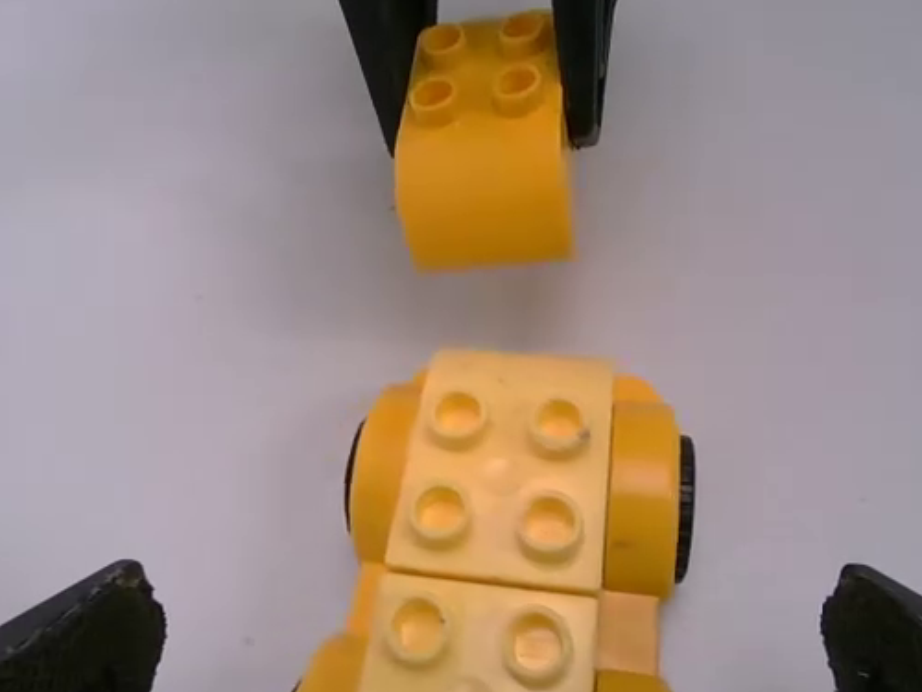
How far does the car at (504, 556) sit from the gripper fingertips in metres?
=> 0.011 m
